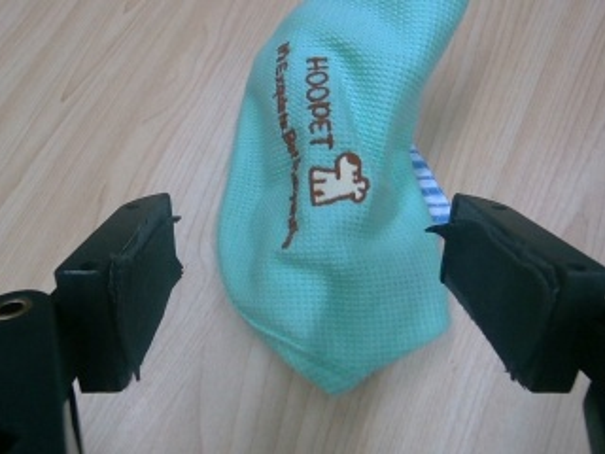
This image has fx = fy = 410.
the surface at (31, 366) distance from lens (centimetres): 5.5
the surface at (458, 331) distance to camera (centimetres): 18.6
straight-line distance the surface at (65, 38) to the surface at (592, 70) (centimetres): 31.9
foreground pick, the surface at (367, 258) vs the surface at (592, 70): surface at (367, 258)
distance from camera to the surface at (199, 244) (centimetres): 21.0
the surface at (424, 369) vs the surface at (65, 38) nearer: surface at (424, 369)
